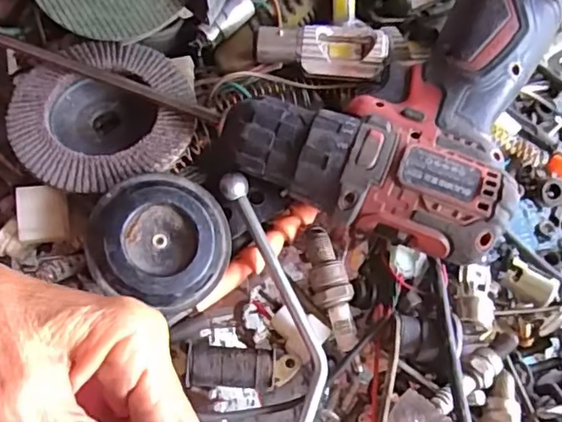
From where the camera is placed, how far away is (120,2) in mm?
279

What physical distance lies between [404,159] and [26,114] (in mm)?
195

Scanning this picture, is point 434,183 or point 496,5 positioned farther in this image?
point 496,5

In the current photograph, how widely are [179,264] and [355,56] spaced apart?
0.155 meters

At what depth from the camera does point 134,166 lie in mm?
290

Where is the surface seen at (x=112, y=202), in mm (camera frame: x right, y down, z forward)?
(-81, -4, 273)

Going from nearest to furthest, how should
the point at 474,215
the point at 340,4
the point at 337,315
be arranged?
the point at 474,215, the point at 337,315, the point at 340,4

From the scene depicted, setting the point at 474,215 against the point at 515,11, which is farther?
the point at 515,11

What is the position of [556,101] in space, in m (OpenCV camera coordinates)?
(0.174, -0.069, 0.379)

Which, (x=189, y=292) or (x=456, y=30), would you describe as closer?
(x=189, y=292)

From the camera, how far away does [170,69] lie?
0.323 metres

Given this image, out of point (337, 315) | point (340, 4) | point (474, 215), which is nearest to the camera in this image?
point (474, 215)

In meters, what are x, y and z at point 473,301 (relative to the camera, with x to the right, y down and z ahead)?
(0.097, 0.046, 0.295)

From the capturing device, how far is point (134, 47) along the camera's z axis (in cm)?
32.5

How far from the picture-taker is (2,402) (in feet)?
0.564

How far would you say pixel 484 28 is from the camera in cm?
30.6

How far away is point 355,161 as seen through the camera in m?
0.272

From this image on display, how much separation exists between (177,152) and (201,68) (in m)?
0.069

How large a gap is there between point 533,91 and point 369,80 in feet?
0.414

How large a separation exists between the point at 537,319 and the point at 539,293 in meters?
0.016

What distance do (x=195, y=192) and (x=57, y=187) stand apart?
7.0 cm

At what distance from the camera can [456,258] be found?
0.935 feet

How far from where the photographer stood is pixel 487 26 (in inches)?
12.02
